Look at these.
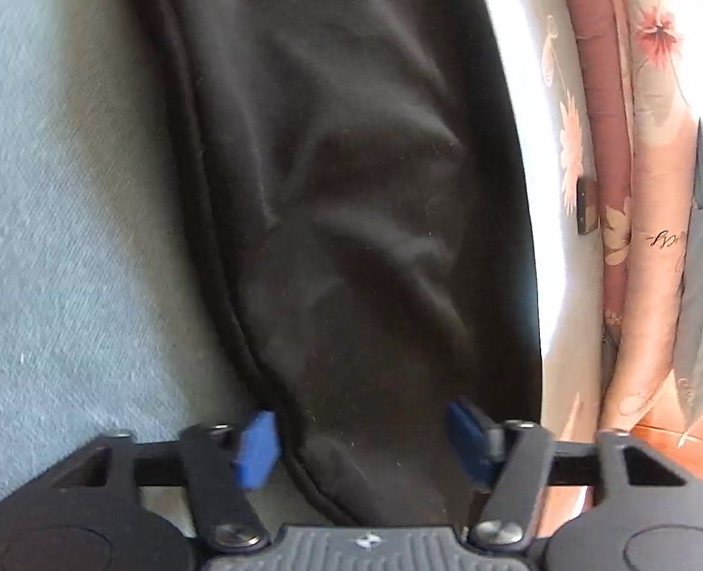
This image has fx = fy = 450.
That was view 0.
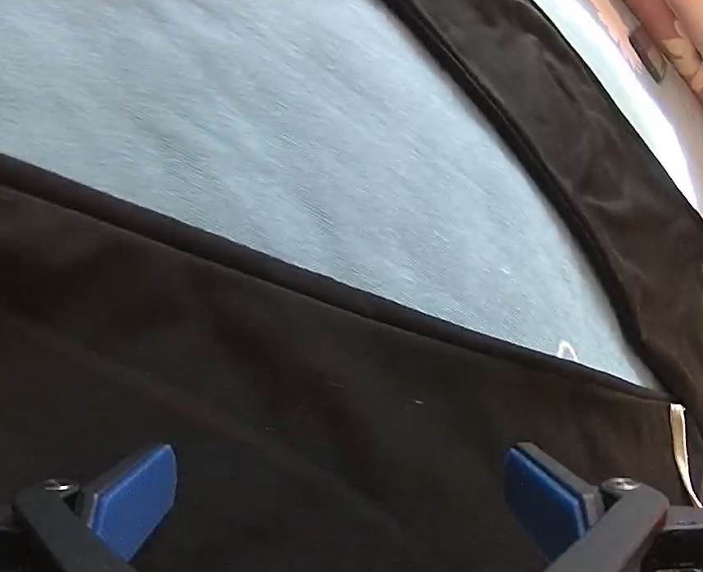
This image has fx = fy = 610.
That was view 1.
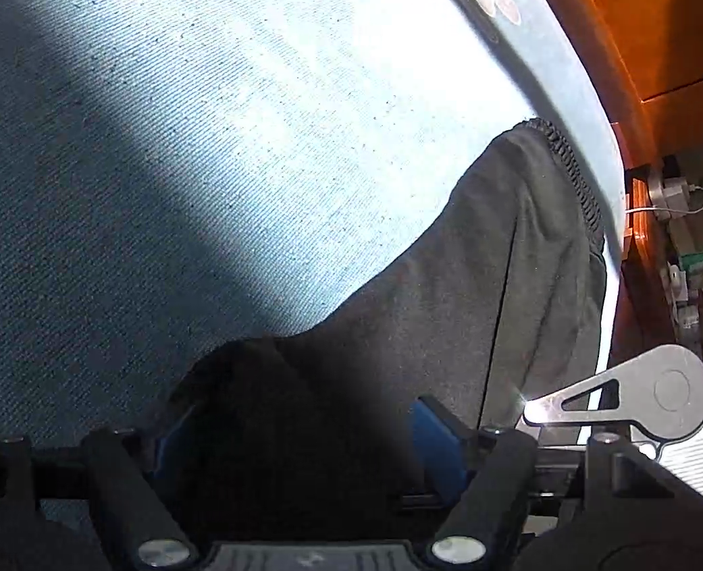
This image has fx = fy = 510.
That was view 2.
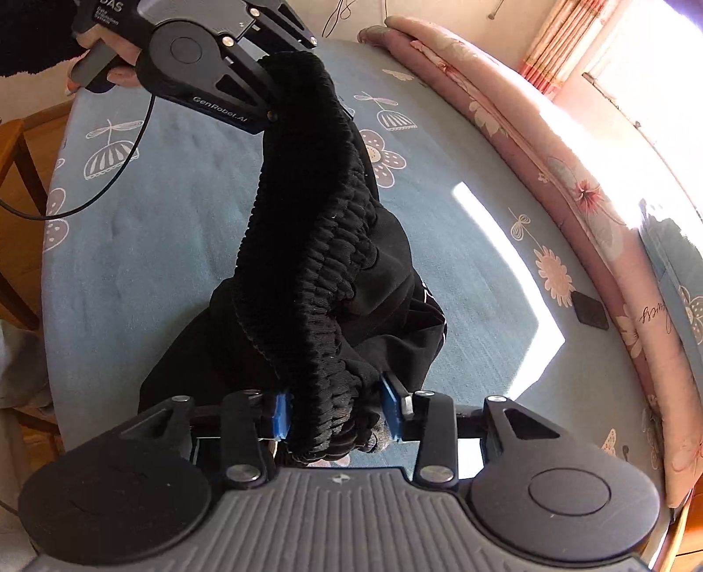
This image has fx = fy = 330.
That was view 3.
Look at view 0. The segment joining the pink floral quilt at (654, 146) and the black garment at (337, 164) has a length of 594 mm.
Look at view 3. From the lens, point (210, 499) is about 48 mm away.
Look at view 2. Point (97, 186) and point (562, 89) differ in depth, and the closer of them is point (97, 186).
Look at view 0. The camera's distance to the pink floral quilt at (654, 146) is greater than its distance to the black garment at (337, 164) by 361 mm.
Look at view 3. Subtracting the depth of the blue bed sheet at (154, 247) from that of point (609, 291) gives 286 mm.
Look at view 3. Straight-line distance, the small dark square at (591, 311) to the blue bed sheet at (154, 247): 878 mm.
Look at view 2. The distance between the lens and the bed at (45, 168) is 133 mm.
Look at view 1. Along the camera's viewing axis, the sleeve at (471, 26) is 375 mm out.
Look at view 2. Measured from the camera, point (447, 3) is 378 mm away.
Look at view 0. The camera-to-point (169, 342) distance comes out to 107 mm.
